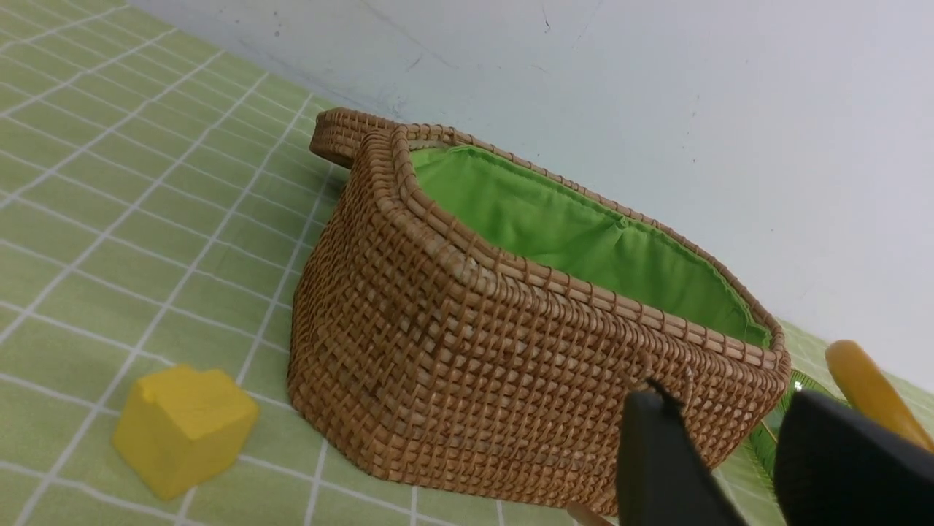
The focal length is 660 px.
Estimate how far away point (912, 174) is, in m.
0.77
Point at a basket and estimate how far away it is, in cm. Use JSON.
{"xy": [511, 365], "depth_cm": 29.1}
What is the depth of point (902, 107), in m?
0.72
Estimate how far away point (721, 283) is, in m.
0.43
